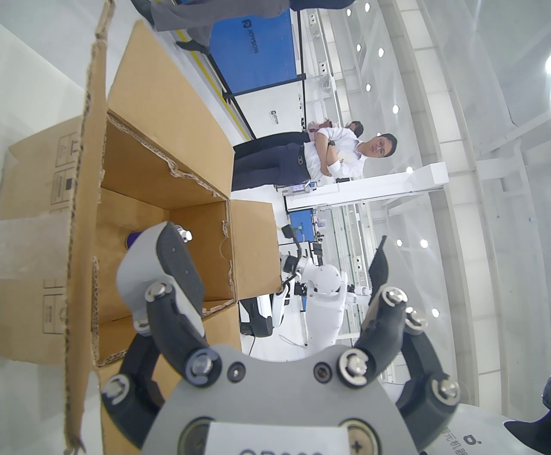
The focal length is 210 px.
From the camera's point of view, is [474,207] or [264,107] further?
[474,207]

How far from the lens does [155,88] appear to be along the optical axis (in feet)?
0.788

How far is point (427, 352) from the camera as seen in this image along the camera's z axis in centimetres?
7.2

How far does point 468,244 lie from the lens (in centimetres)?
381.6

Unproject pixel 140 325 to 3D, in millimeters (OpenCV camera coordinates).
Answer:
(-56, 39, 79)

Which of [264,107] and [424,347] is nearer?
[424,347]

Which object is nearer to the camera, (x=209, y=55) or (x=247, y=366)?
(x=247, y=366)

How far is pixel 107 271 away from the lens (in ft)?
1.056

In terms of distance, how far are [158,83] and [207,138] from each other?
0.125m

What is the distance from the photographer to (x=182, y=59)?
186.9 centimetres

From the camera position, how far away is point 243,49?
2180 mm

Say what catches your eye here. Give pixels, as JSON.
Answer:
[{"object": "white cap", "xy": [185, 234]}]

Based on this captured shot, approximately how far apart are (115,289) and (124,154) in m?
0.225

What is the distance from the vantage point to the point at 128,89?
0.204 m

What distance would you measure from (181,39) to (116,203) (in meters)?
2.385

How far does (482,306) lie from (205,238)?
5495 mm

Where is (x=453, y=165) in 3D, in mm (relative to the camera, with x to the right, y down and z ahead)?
(3281, -1186, 3778)

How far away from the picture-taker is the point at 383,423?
0.164 ft
